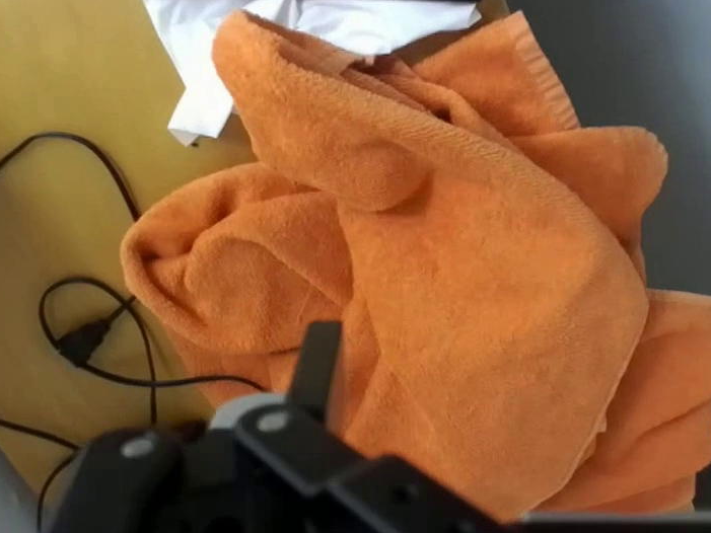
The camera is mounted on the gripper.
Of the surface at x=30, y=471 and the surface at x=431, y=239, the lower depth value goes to the surface at x=431, y=239.
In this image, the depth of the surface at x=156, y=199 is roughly fifty centimetres.
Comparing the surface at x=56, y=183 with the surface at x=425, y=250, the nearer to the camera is the surface at x=425, y=250.
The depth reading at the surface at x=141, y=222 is forty-six centimetres.
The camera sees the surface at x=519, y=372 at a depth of forty-one centimetres.
